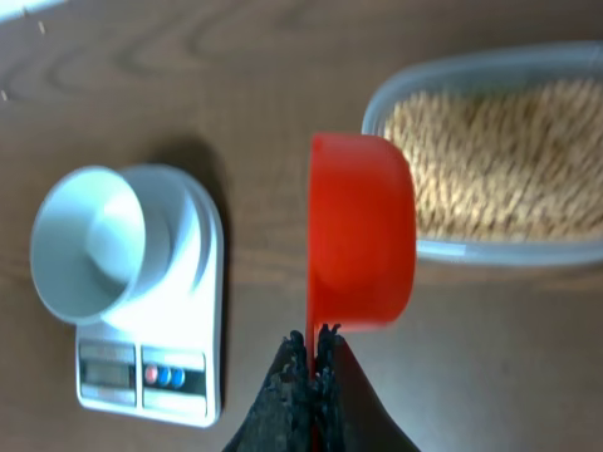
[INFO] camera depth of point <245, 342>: 347 millimetres.
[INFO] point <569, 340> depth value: 265 millimetres.
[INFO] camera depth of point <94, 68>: 460 millimetres.
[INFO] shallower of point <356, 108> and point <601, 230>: Point <601, 230>.
